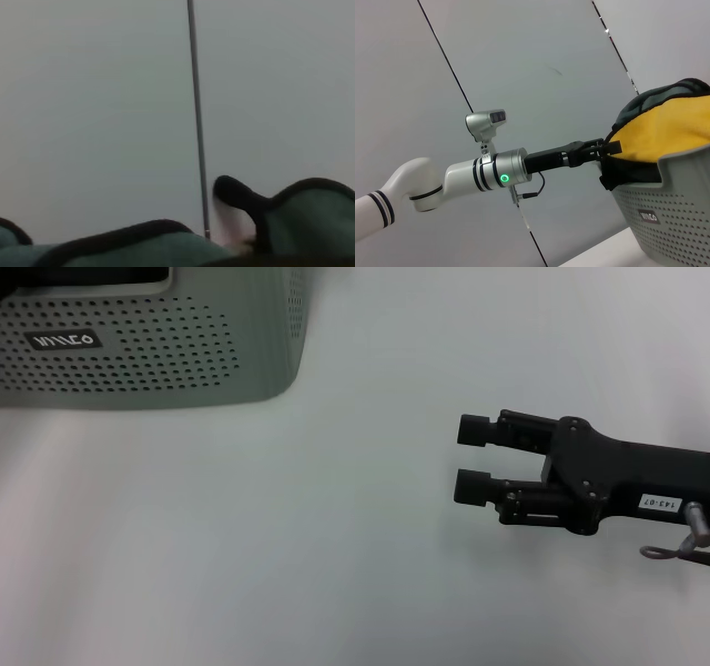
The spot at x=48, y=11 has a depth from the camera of 33.2 centimeters.
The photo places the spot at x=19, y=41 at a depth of 32.9 centimeters.
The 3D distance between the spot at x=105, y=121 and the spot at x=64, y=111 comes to 2.2 centimeters.
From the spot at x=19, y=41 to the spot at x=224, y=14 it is 11.1 centimeters.
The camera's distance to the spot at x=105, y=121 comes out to 35.0 centimeters.
